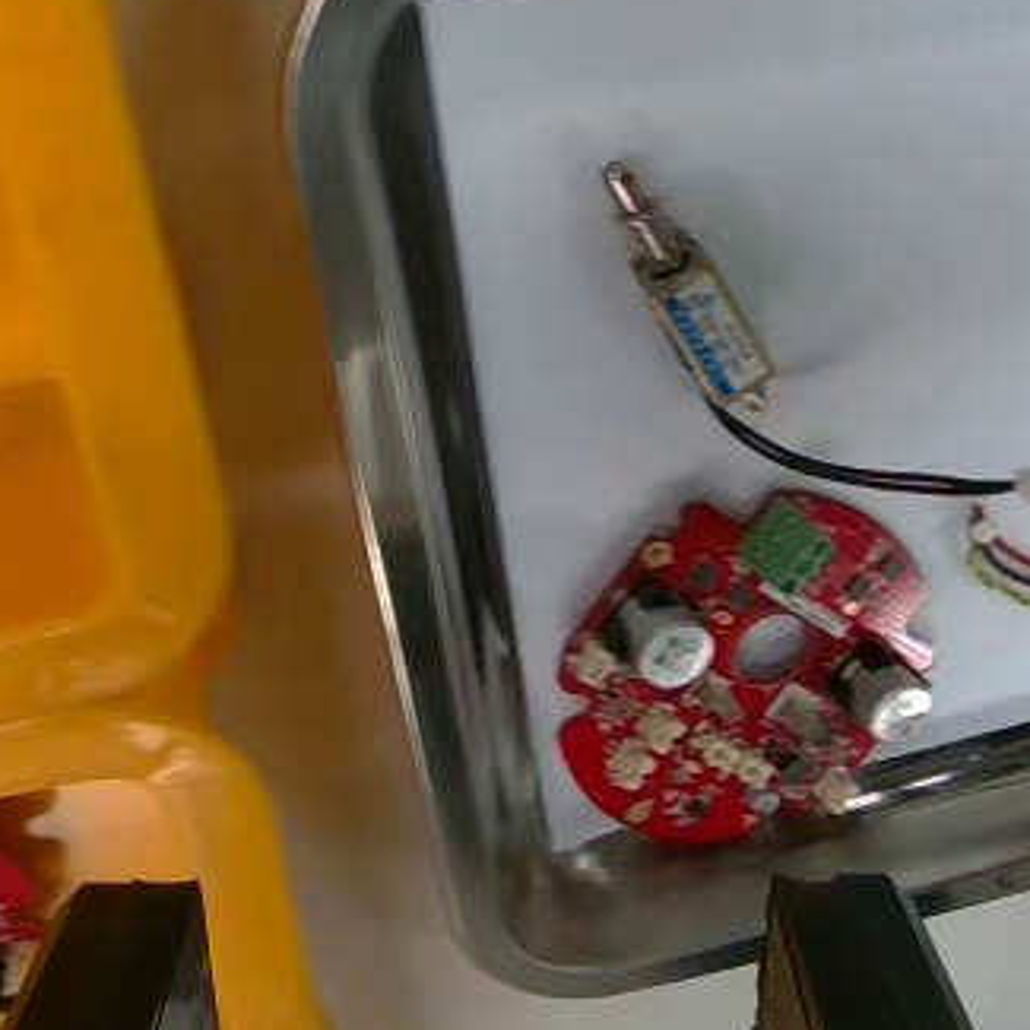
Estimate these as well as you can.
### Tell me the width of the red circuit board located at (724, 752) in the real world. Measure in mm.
around 91 mm

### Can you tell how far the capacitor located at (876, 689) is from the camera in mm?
around 277 mm

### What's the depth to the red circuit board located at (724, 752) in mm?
around 280 mm

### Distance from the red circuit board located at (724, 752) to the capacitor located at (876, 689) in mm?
around 37 mm

